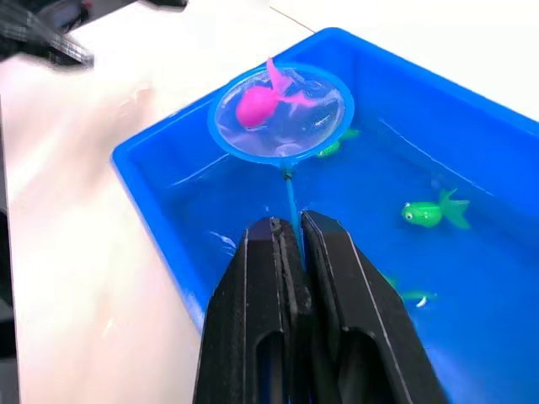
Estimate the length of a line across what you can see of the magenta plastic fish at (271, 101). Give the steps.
Physical span ≈ 3.6 cm
Edge pixels: (246, 127), (292, 81)
Span in pixels = sqrt((292 - 246)^2 + (127 - 81)^2) = 65 px
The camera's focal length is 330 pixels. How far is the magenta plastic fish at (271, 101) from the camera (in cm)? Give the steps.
Depth = focal length * physical span / span in pixels = 330 * 3.6 / 65 = 18.3 cm
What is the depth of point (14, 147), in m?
0.389
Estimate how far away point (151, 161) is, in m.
0.239
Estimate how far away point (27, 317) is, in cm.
24.7
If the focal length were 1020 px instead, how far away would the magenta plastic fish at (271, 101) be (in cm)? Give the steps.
Depth = focal length * physical span / span in pixels = 1020 * 3.6 / 65 = 56.5 cm
